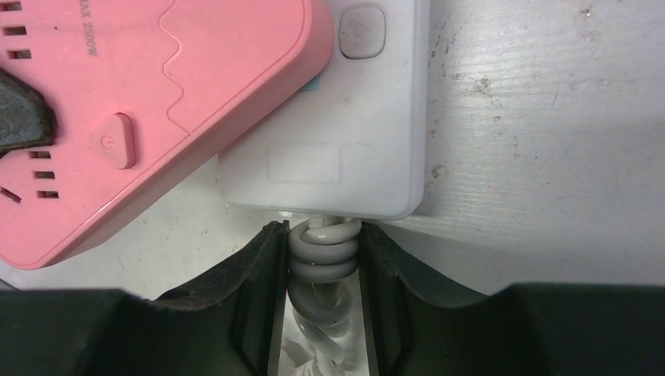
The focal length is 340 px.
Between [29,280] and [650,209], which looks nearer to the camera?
[650,209]

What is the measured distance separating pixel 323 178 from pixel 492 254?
7.0 cm

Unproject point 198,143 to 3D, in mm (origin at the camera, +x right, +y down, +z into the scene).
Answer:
(-38, -13, 99)

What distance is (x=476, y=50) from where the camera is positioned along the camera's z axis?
0.120m

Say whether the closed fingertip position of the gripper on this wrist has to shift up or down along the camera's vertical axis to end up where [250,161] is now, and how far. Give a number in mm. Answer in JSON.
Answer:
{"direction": "up", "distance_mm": 28}

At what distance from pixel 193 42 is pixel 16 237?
9.0cm

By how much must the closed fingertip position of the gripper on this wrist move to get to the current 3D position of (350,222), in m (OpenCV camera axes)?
(0.011, -0.004, -0.017)

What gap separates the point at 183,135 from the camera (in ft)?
0.313

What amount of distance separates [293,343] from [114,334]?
163 millimetres

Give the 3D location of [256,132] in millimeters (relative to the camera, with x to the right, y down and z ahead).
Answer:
(-27, -20, 126)

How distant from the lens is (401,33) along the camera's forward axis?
0.105 meters

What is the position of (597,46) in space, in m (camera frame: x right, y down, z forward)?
(0.082, -0.043, 0.103)

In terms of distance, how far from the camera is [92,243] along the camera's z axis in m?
0.120

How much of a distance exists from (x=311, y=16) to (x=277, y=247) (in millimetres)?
72

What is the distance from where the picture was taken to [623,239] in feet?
0.347

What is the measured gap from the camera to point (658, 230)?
0.333 feet

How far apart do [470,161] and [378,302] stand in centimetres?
6.5

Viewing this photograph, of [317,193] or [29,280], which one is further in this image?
[29,280]

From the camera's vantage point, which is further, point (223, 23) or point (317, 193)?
point (317, 193)

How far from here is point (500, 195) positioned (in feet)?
0.402

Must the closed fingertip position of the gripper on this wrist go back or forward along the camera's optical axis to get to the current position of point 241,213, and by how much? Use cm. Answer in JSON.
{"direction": "forward", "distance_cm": 4.4}

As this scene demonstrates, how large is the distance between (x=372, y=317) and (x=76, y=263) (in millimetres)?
330

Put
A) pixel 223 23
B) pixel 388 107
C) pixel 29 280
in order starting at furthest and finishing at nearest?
pixel 29 280, pixel 388 107, pixel 223 23

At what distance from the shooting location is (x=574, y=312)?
0.032m

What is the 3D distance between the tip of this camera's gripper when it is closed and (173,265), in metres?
0.141

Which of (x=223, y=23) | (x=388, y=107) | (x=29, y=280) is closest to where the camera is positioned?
(x=223, y=23)

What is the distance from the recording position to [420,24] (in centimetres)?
10.5
